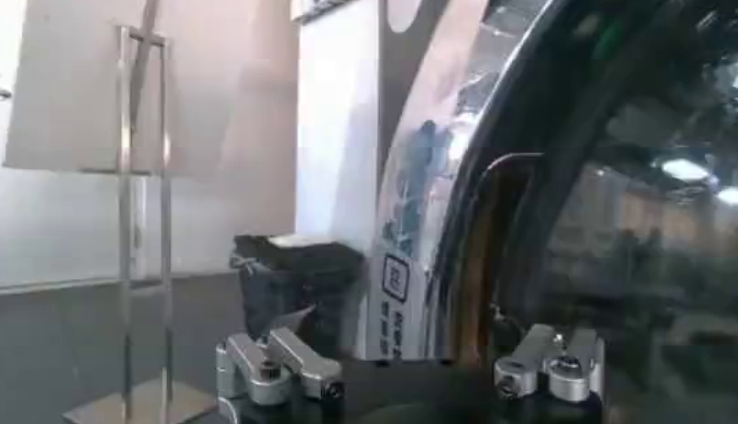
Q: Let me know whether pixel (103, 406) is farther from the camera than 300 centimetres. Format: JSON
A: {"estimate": false}
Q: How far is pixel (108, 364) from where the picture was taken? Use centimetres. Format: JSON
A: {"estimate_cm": 157.6}
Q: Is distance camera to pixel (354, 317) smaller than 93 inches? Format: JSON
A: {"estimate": true}
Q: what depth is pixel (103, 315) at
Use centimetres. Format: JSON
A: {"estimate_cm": 212.6}
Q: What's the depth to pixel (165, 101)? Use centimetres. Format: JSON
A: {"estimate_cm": 129.2}
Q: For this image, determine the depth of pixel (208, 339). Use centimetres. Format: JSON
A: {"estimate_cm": 187.2}
